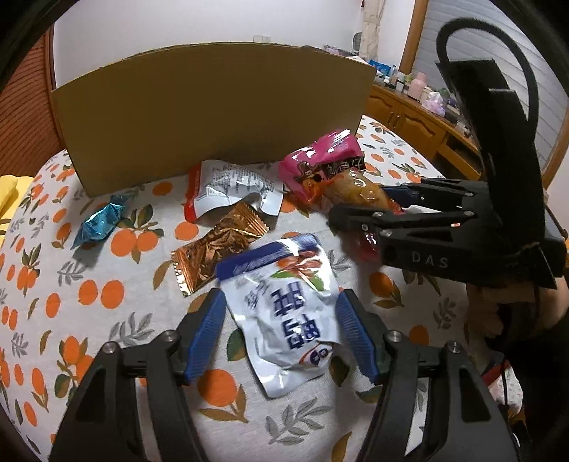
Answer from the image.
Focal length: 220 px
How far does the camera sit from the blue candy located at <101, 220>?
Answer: 13 centimetres.
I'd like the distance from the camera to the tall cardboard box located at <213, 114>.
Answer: 15 centimetres.
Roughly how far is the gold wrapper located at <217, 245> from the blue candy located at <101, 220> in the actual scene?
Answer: 10 centimetres.
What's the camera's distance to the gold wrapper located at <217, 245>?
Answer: 13 centimetres.
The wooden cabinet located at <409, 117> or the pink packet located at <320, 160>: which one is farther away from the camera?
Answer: The wooden cabinet.
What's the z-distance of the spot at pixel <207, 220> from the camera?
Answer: 16 centimetres.
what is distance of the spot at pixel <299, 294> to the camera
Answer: 11 centimetres.
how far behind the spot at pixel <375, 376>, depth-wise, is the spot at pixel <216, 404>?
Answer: 2 centimetres.
